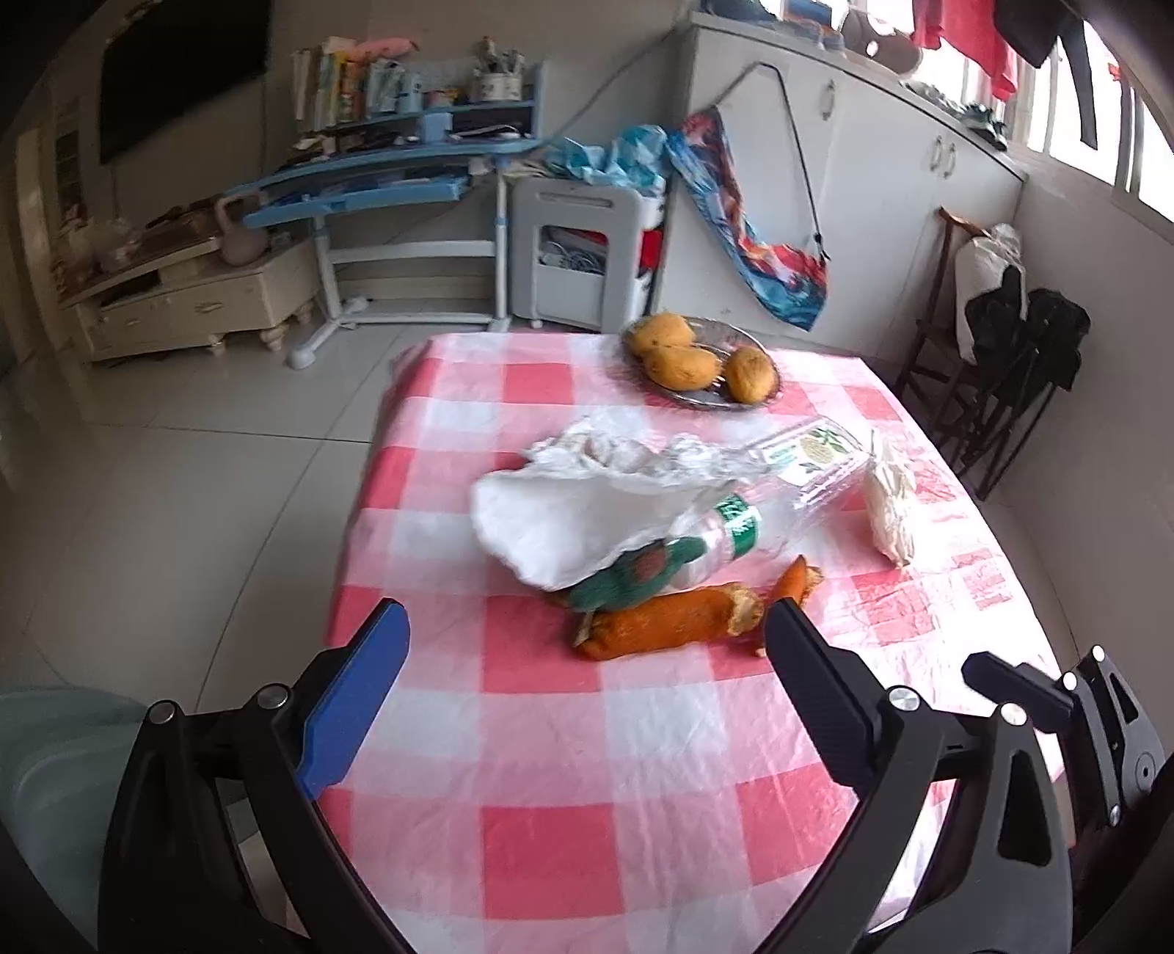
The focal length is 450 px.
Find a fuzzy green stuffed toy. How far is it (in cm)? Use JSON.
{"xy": [642, 571], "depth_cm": 17.7}
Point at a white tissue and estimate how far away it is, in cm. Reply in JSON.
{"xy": [890, 488], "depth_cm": 24.6}
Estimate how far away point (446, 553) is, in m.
0.247
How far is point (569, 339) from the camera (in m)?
0.425
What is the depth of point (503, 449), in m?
0.312
